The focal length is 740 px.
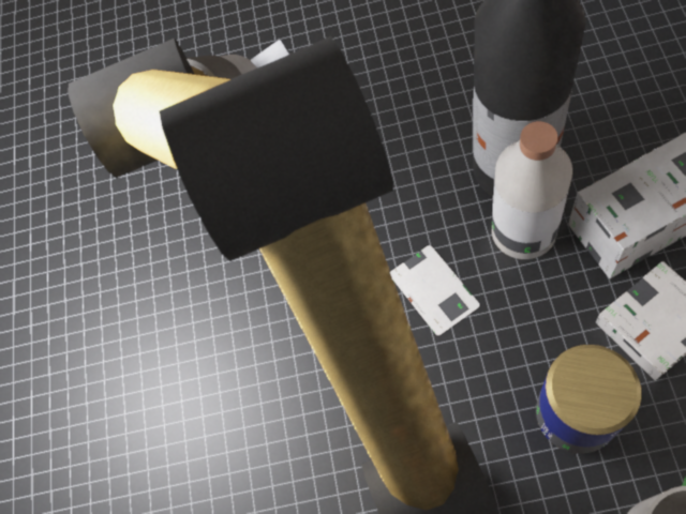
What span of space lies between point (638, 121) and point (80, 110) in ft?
1.945

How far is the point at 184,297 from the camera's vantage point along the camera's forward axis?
2.657 feet

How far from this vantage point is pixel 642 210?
68.9cm

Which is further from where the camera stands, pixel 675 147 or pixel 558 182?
pixel 675 147

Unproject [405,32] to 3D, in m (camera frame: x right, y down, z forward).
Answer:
(0.077, -0.275, 0.904)

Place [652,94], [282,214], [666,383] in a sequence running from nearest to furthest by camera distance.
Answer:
[282,214] < [666,383] < [652,94]

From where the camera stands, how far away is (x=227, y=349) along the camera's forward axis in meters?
0.778

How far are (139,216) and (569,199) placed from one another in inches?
19.02

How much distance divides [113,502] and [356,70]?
21.80 inches

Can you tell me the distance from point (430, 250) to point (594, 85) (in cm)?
27.1

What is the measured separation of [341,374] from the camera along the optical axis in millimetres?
401

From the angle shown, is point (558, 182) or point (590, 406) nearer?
point (590, 406)

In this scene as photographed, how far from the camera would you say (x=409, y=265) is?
782mm

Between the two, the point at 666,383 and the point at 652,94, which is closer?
the point at 666,383

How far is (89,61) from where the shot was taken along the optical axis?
966mm

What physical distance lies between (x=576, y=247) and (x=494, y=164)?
124 mm

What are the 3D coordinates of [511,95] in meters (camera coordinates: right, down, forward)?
(0.142, -0.136, 0.622)

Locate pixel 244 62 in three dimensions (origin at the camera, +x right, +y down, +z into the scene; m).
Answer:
(-0.090, -0.178, 0.675)

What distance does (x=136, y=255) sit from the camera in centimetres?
84.0

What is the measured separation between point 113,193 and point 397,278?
35.9 cm

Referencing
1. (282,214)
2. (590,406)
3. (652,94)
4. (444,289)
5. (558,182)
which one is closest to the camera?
(282,214)

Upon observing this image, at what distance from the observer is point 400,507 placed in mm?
515

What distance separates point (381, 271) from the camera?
36.7 cm
